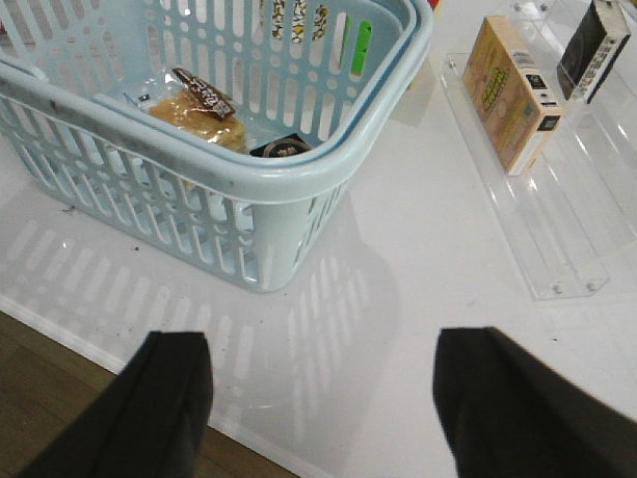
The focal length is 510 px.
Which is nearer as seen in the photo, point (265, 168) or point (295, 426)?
point (265, 168)

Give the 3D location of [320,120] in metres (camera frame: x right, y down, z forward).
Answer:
(0.002, -0.112, 0.481)

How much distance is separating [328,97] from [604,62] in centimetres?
24.3

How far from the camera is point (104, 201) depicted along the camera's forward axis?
40.4cm

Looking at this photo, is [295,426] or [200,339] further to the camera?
[295,426]

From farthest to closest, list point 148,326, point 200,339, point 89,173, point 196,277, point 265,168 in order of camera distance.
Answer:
point 196,277
point 148,326
point 89,173
point 265,168
point 200,339

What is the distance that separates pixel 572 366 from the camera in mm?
417

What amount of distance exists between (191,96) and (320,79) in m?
0.118

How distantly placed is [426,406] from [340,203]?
199mm

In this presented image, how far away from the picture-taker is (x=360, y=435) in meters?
0.370

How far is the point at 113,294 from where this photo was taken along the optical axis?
412mm

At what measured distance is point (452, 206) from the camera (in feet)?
1.649

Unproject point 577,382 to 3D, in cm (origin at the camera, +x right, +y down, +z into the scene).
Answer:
(20.2, 11.2, 40.9)

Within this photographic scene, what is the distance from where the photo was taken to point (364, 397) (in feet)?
1.266

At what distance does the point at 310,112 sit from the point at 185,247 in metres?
0.178

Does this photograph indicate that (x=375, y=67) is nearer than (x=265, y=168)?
No

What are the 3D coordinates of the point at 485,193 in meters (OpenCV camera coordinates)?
(0.168, -0.045, 0.516)

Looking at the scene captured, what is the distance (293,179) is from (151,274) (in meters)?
0.218

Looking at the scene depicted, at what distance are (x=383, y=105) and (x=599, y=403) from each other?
0.239m

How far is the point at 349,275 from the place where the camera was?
1.459 feet

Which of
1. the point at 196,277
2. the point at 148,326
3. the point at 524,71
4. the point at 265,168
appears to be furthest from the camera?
the point at 524,71

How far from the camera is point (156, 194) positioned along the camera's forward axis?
0.347 meters

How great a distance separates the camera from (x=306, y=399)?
380 millimetres
